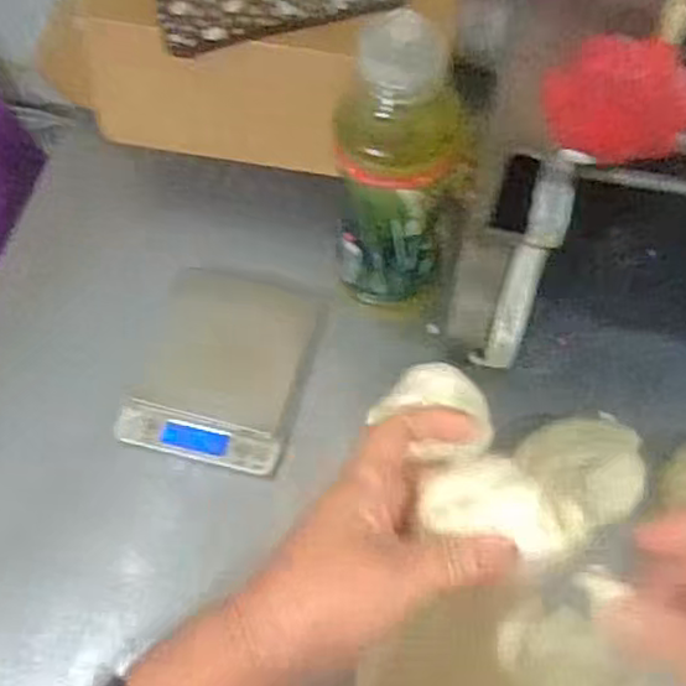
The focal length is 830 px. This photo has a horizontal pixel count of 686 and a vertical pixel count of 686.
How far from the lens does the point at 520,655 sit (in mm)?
429

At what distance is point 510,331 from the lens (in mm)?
501

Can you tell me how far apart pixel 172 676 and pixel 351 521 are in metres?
0.09

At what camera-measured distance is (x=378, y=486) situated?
0.35 m

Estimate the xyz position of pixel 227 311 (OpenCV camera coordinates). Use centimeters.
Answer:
(-8.2, -2.3, 59.1)

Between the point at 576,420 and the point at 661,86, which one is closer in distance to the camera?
the point at 661,86

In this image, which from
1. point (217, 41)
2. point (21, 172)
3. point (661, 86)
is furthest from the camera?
point (21, 172)

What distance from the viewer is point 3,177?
2.203 ft

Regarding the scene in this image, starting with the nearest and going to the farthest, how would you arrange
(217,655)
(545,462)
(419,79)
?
(217,655)
(419,79)
(545,462)

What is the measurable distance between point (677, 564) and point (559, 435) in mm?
207

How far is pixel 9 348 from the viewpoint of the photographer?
574 mm

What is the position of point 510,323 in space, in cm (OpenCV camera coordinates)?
(10.1, -1.2, 49.9)

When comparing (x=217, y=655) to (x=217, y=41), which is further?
(x=217, y=41)

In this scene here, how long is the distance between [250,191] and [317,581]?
358 millimetres

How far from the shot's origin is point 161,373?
565 mm

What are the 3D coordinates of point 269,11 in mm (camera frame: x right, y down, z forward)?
(-50, -225, 558)

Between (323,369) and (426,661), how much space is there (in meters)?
0.21

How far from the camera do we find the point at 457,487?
355mm

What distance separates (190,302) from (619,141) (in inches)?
15.33

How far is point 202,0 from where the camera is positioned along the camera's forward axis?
560 millimetres

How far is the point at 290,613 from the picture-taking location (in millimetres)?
325

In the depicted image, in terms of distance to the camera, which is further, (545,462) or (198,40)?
(198,40)
